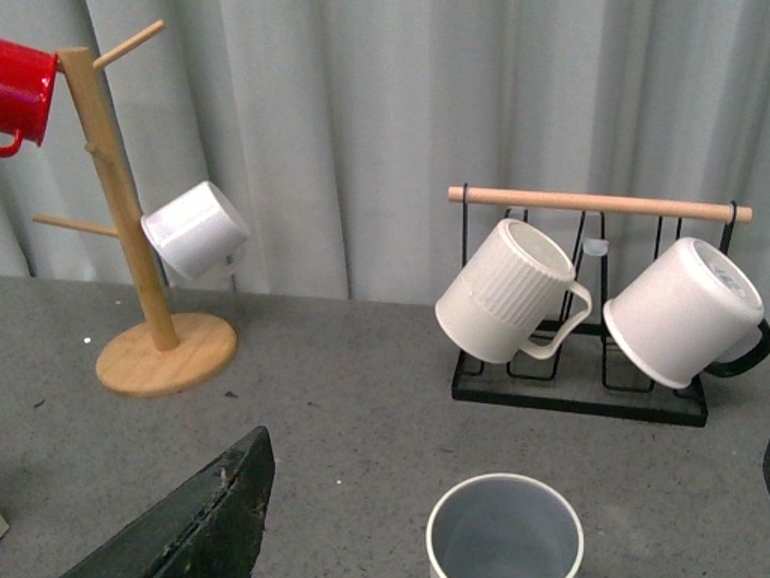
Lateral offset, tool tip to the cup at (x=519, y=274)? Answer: Right by 37 mm.
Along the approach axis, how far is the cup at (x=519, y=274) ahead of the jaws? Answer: 333 mm.
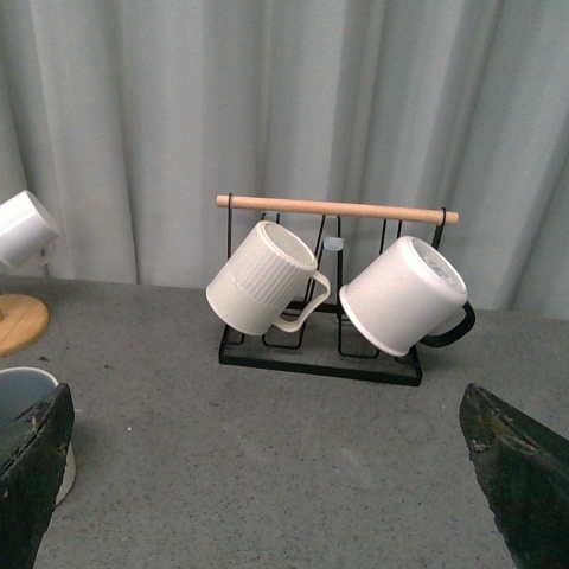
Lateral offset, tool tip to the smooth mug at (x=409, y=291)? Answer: Right by 166 mm.
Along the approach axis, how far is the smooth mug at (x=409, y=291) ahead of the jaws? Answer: 298 mm.
